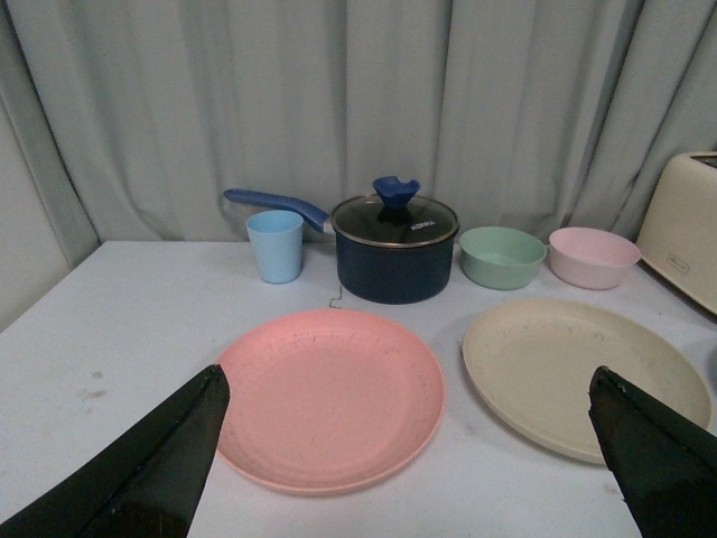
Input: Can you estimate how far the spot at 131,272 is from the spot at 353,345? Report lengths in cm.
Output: About 36.1 centimeters.
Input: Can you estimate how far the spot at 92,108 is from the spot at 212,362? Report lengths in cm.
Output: About 37.9 centimeters.
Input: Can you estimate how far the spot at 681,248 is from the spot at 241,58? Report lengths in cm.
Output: About 62.3 centimeters.
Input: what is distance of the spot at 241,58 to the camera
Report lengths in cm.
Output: About 55.1 centimeters.
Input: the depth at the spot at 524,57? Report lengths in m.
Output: About 0.555 meters.
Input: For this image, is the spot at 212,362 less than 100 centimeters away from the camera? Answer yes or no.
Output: Yes.
